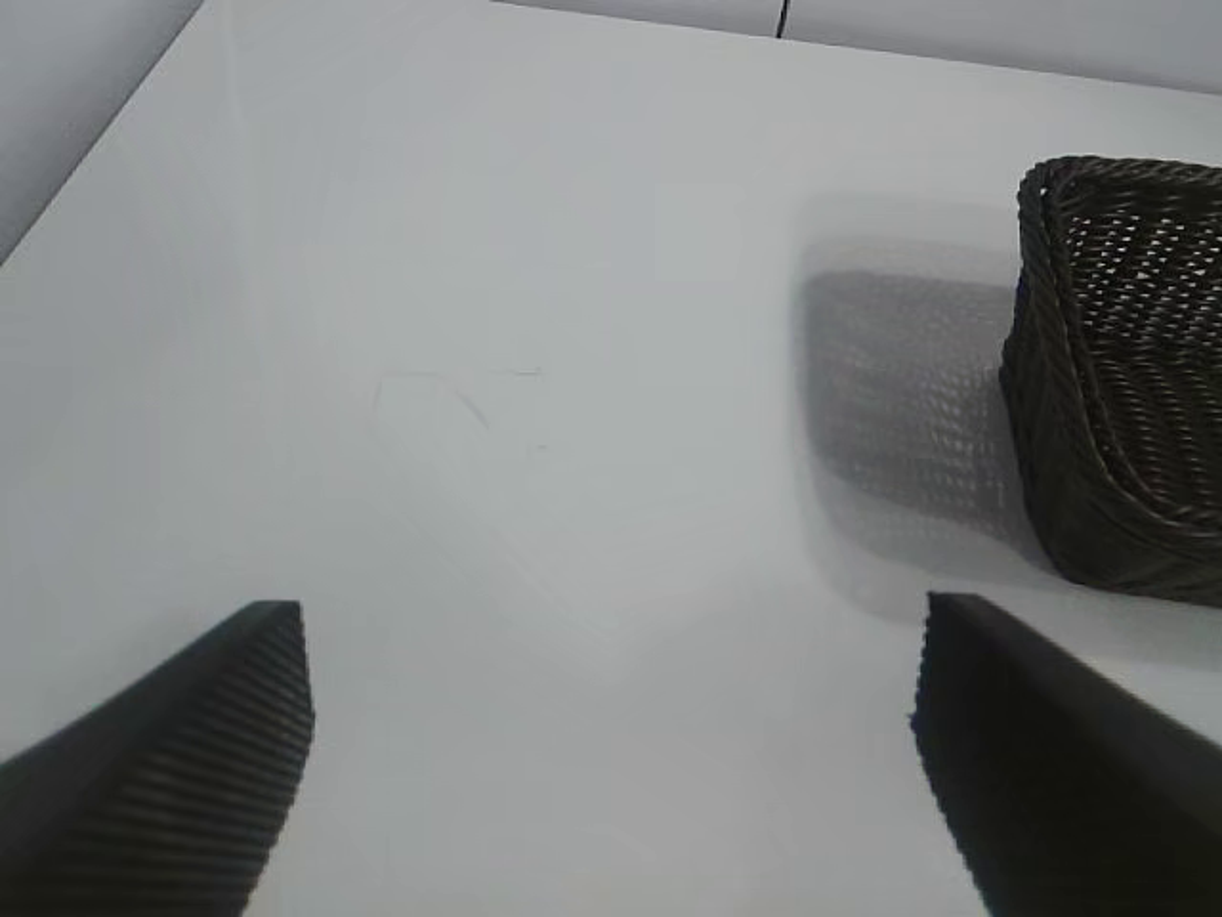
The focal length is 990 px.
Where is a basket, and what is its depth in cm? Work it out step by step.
Pixel: (1127, 365)
Opposite edges: (1110, 159), (1110, 591)
Span in the image = 591 − 159 = 432 px
Physical span ≈ 19.5 cm
Depth = focal length × physical span ÷ span in the image = 990 × 19.5 ÷ 432 = 44.7 cm
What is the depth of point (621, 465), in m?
0.429
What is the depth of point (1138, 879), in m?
0.081
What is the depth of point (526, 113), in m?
0.569
